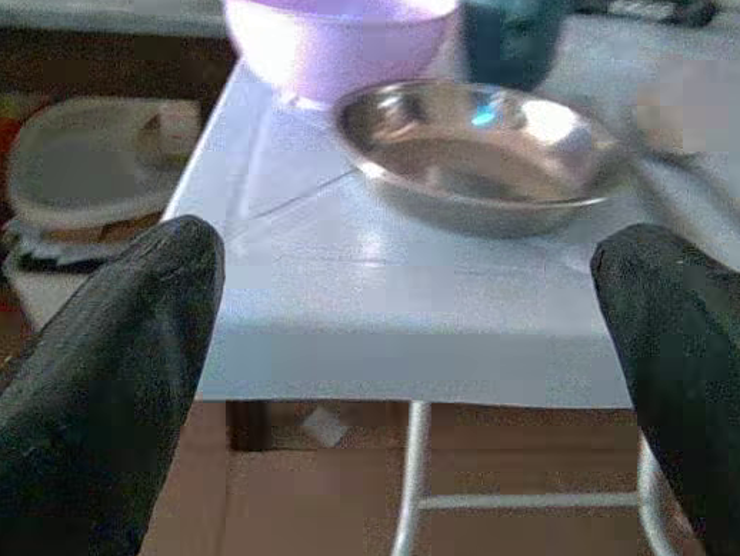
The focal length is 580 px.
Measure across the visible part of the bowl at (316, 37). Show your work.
Real size ≈ 12.1 cm
Edges: (230, 37), (443, 37)
Size in the image = 443 - 230 = 213 px
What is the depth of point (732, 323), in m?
0.07
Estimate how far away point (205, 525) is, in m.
0.82
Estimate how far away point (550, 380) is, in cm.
19.4
